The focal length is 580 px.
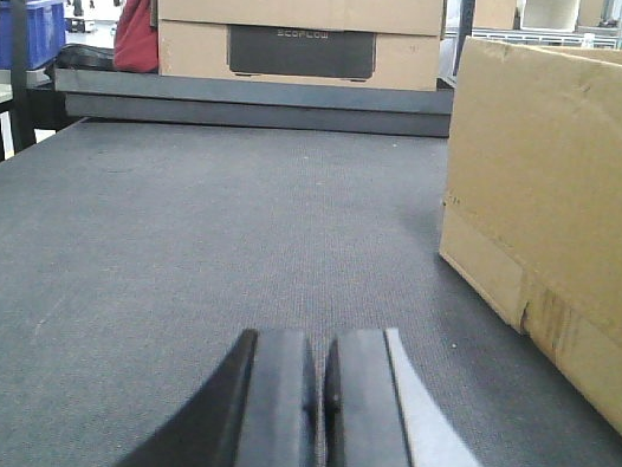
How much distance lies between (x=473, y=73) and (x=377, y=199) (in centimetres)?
26.4

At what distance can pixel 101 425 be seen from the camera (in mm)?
328

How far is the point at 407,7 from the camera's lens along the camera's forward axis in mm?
1017

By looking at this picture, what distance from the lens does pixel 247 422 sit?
78 millimetres

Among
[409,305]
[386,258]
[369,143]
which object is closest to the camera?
[409,305]

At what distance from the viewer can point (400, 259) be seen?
541 mm

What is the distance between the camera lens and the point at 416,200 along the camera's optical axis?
703mm

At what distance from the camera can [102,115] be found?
1.04 metres

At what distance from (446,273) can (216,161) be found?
1.386 ft

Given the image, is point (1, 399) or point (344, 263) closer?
point (1, 399)

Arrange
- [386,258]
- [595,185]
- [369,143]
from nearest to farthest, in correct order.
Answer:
[595,185] < [386,258] < [369,143]

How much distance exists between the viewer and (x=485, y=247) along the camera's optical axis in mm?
466

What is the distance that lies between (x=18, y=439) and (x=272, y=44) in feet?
2.75

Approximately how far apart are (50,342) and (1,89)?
2.490 ft

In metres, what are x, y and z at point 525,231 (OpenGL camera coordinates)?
(0.148, 0.002, -0.405)

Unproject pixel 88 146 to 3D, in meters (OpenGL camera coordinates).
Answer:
(-0.338, 0.133, -0.885)

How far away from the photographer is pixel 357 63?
104.1 cm

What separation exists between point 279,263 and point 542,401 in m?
0.24

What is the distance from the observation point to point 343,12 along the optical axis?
1011 millimetres

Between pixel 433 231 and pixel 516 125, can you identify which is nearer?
pixel 516 125

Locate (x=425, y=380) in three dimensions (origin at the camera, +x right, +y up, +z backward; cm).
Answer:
(7.2, -9.2, -37.4)

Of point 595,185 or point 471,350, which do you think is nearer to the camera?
point 595,185

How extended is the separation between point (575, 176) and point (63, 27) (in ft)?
3.47
